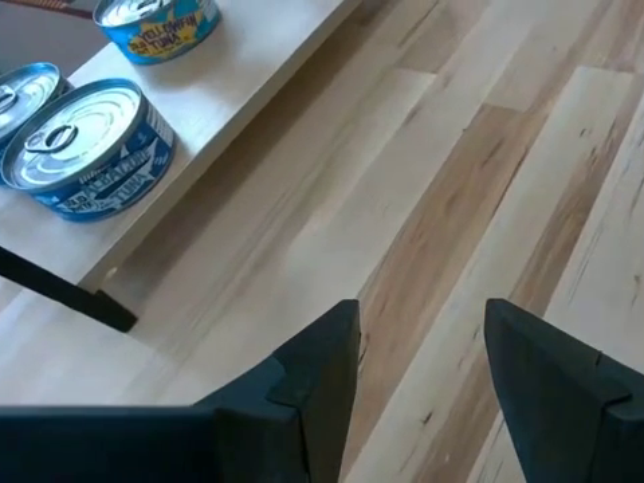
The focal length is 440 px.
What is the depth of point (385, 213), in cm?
25.2
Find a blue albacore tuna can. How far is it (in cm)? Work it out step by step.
Position in the image: (87, 156)
Opposite edges: (35, 199), (151, 106)
Size in pixels = √((151 - 35)² + (199 - 106)²) = 149 px
Physical size ≈ 7.7 cm
Depth = focal length × physical size / size in pixels = 440 × 7.7 / 149 = 22.7 cm
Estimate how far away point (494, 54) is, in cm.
30.5
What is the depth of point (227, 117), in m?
0.266
